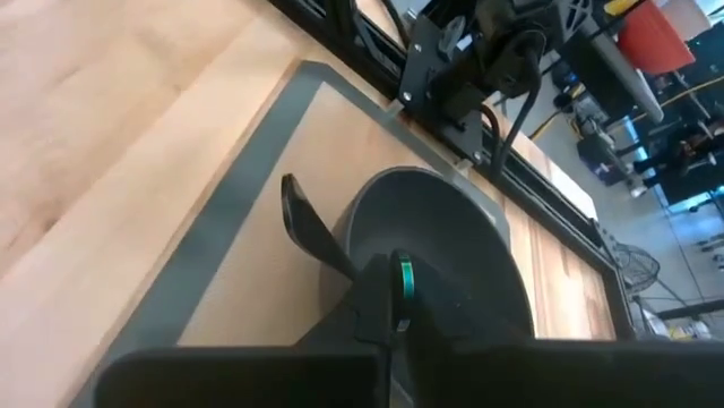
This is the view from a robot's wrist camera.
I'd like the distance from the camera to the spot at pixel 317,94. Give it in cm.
32.7 cm

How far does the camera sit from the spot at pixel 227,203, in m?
0.229 m

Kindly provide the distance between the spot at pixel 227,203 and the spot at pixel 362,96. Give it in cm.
19.4 cm

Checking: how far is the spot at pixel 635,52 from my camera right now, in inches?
26.0 in

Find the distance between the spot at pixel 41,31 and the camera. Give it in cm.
20.6 cm

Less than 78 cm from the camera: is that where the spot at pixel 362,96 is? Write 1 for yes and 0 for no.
1

